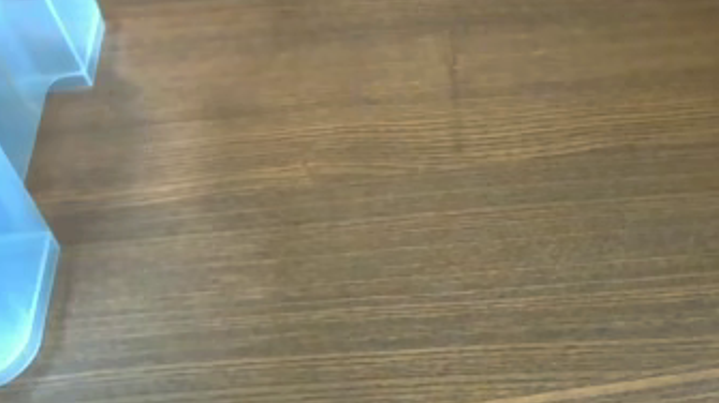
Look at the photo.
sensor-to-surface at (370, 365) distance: 27.3 cm
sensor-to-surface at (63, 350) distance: 29.7 cm
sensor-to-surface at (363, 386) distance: 26.8 cm
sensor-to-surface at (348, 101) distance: 36.9 cm
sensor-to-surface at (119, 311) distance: 30.5 cm
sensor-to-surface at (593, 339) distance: 26.6 cm
